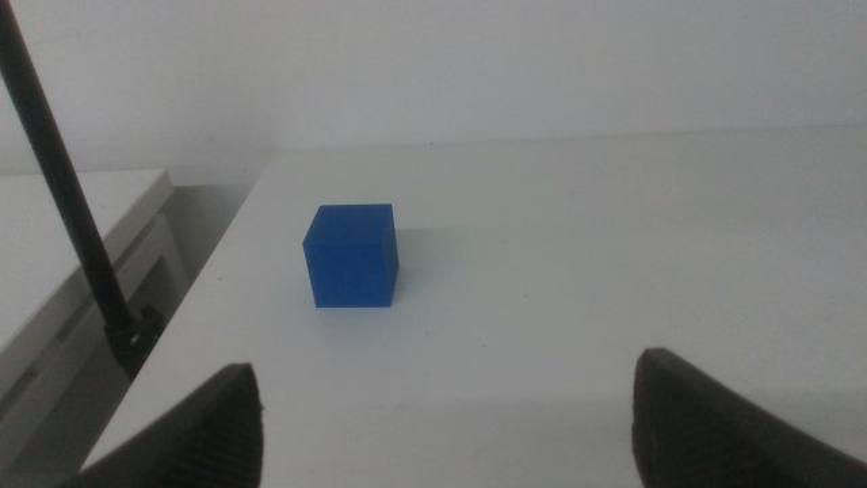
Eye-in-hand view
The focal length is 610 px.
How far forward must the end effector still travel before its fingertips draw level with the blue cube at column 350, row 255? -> approx. 24.2 centimetres
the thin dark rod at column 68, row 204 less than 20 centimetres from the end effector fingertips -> no
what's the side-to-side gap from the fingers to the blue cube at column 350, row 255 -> 5.4 centimetres left
